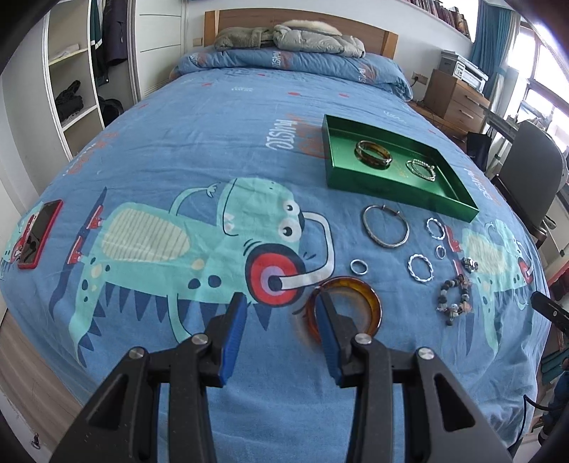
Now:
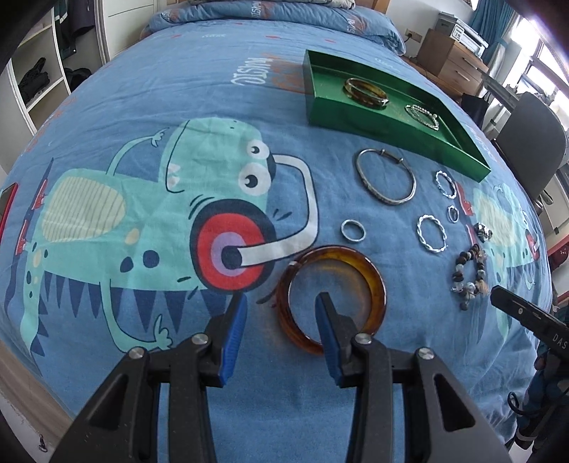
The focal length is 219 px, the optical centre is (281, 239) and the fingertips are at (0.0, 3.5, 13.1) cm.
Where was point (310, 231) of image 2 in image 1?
[329, 267]
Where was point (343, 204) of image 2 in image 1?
[352, 249]
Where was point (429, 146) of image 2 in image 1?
[423, 198]
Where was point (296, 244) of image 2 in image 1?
[319, 275]
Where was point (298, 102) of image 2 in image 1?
[319, 167]
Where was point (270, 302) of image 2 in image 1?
[301, 314]
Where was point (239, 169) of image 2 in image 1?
[279, 222]
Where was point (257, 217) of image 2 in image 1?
[292, 257]
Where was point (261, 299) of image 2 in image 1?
[295, 311]
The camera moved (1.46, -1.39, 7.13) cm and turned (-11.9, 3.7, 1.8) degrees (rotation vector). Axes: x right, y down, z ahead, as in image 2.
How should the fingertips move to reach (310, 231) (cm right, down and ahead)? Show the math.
In image 1: (329, 267)
Lens distortion: small
Corrected for the turn = (329, 267) rotated by (11.9, -3.7, -1.8) degrees = (314, 220)
Shift in y = 220 − 231 = -11 px
Pixels from centre = 220 − 239 = -19 px
Depth = (focal length × move down − pixels from centre × move ahead) / shift = (219 × (-1.39) − (-19) × 7.13) / (-11) = (-304.41 − (-135.47)) / (-11) = -168.94 / (-11) = 15.4 cm
Right of the camera = (x − centre x) × depth / focal length = (310 − 281) × 15.4 / 219 = 2.0 cm
Down from the camera = (y − centre y) × depth / focal length = (231 − 239) × 15.4 / 219 = -0.6 cm
Offset = (right, down, depth) − fingertips = (2.0, -0.6, 15.4) − (0.0, 3.5, 13.1) = (2.0, -4.1, 2.3) cm
Would the fingertips close on that exact spot? no
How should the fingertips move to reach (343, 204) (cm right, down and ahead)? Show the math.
In image 1: (352, 249)
Lens distortion: small
Corrected for the turn = (352, 249) rotated by (11.9, -3.7, -1.8) degrees = (337, 201)
Shift in x = 337 − 343 = -6 px, too small to triangulate
Estimated depth ≈ 17.6 cm
Right of the camera ≈ 5.2 cm
Down from the camera ≈ -2.9 cm
Offset = (right, down, depth) − fingertips = (5.2, -2.9, 17.6) − (0.0, 3.5, 13.1) = (5.2, -6.4, 4.5) cm
Would the fingertips close on that exact spot? no
